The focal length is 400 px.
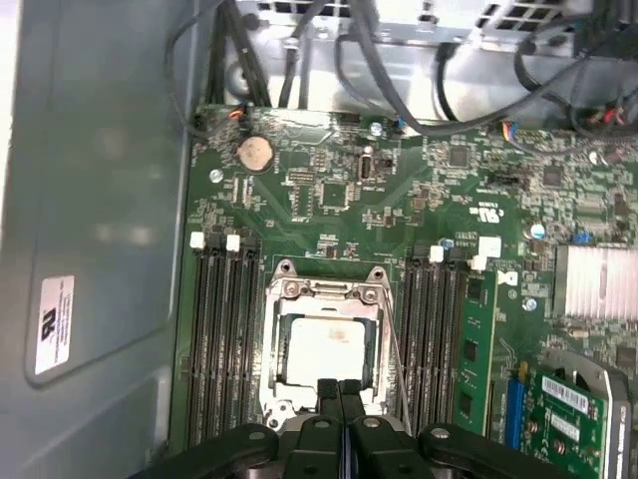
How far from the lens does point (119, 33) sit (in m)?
0.151

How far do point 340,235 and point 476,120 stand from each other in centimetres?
10.5

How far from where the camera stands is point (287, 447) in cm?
10.8

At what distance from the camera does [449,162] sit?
24.0 cm

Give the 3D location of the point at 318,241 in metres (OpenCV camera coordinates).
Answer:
(0.001, -0.001, 0.238)

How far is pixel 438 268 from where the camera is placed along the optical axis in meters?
0.233

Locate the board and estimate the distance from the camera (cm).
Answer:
[329, 191], 23.9 cm

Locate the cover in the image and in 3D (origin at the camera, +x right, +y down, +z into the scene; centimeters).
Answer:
[326,291], at (0.6, 2.8, 23.2)

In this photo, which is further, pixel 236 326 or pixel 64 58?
pixel 236 326

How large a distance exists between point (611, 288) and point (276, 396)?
206mm

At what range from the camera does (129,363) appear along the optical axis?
0.605 ft

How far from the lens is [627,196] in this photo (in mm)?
238

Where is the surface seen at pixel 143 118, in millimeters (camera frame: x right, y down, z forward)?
(-79, -57, 179)

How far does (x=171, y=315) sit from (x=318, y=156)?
0.421 feet

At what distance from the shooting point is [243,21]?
252 mm

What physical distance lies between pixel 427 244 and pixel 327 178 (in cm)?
7.2

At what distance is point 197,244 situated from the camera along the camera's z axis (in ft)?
0.723

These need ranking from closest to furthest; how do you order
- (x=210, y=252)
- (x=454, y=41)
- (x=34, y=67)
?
(x=34, y=67), (x=454, y=41), (x=210, y=252)

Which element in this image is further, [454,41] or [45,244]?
[454,41]
